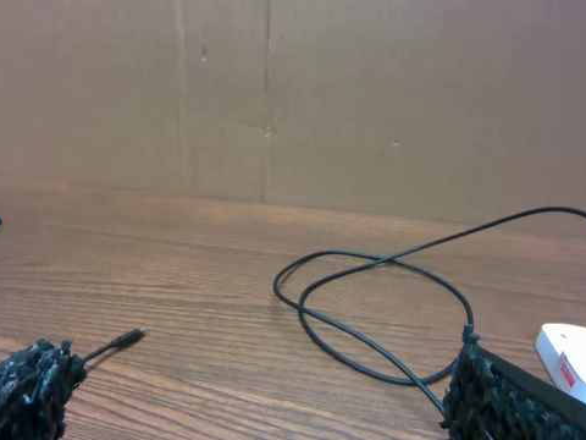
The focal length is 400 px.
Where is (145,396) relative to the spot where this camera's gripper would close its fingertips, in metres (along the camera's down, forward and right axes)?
(0.103, 0.206, -0.108)

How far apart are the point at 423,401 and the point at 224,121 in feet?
1.56

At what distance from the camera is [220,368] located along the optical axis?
13.04 inches

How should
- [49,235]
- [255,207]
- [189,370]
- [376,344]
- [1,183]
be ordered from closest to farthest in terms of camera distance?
[189,370] → [376,344] → [49,235] → [255,207] → [1,183]

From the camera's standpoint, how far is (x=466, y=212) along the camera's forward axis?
609mm

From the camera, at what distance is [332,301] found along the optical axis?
424mm

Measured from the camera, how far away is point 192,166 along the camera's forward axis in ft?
2.17

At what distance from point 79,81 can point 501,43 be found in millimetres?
633

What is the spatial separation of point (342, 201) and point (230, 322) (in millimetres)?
315

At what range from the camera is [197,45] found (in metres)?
0.58

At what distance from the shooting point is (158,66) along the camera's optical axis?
1.986 ft

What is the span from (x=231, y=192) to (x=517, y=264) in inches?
16.73

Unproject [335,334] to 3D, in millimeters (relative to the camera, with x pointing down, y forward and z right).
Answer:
(108, 379, 39)

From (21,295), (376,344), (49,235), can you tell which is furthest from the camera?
(49,235)

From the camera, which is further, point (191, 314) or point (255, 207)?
point (255, 207)

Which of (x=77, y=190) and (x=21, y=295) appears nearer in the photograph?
(x=21, y=295)

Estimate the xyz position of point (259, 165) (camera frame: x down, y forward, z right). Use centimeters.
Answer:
(-8.8, 64.0, -5.5)

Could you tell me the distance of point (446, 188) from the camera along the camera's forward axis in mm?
601

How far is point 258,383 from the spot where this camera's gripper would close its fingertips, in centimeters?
24.7

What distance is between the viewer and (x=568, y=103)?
53.1 centimetres

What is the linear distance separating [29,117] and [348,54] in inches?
22.50

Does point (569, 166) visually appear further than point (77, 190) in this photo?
No

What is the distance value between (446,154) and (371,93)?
0.14m

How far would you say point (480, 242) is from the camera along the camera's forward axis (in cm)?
55.9

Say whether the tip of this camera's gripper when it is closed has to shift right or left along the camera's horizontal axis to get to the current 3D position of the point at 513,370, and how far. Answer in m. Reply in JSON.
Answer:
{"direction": "right", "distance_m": 0.050}

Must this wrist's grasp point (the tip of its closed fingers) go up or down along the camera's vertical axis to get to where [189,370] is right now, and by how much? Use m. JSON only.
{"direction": "down", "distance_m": 0.092}

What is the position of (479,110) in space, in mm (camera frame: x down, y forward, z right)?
(-148, 552, 251)
